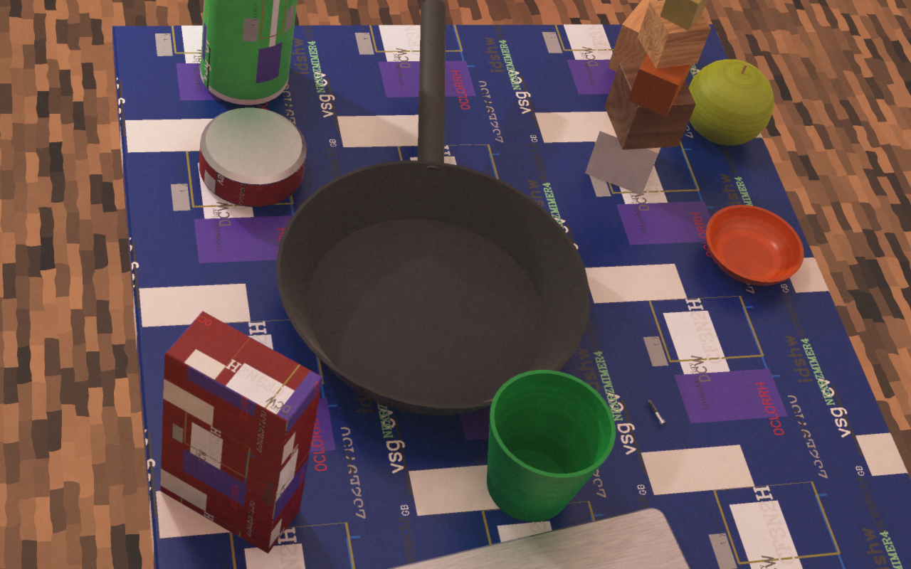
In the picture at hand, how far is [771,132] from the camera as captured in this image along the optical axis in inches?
100.79

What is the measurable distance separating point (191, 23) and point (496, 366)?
1.517 m

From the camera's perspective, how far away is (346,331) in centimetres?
112.9

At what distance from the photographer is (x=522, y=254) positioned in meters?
1.198

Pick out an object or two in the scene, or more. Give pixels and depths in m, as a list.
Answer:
- cube (644, 121): 1.211 m
- cup (546, 440): 1.081 m

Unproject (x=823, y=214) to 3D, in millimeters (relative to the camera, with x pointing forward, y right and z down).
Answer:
(2456, 607, -116)

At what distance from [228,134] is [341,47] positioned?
0.605 feet

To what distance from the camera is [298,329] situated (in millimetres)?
1071

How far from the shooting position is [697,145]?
133.0cm

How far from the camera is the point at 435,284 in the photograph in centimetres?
117.2

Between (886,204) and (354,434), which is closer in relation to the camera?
(354,434)

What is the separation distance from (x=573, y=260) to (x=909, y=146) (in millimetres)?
1613

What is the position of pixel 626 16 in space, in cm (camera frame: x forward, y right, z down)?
(269.0, 31.0, -48.5)

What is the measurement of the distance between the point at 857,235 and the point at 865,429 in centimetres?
133.7

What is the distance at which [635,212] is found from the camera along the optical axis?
49.80 inches

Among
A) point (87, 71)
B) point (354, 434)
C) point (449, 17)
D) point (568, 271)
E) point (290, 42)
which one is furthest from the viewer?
point (449, 17)

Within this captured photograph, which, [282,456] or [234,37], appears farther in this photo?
[234,37]

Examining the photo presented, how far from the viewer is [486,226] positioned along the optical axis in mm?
1210
